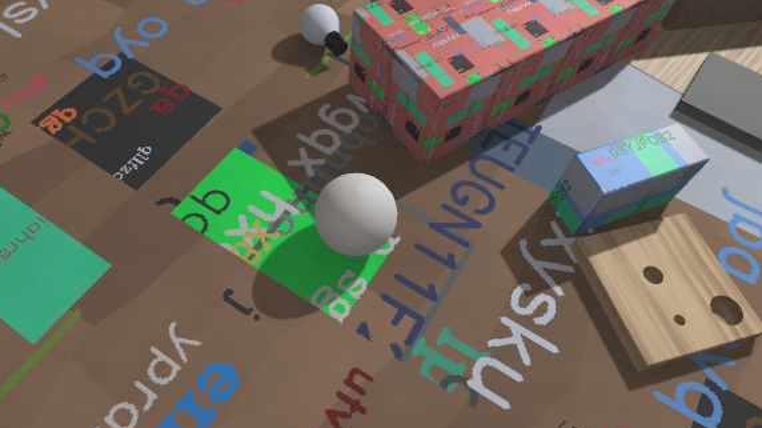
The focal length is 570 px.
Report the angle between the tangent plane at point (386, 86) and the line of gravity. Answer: 0°.
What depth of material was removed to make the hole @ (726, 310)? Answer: 0.7 centimeters.
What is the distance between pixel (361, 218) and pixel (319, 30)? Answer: 15.8 centimeters.
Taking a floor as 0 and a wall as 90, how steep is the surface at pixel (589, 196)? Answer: 90°.
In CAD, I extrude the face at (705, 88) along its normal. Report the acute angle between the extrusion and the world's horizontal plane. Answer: 90°.
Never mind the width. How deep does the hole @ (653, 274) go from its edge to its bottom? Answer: 0.6 centimeters.
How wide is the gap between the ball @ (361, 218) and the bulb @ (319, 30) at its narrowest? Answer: 10.8 centimeters.
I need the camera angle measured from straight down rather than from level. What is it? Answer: 32°.
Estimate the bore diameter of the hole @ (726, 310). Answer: 1.6 centimeters.
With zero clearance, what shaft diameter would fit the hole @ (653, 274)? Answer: 1.0 centimeters.
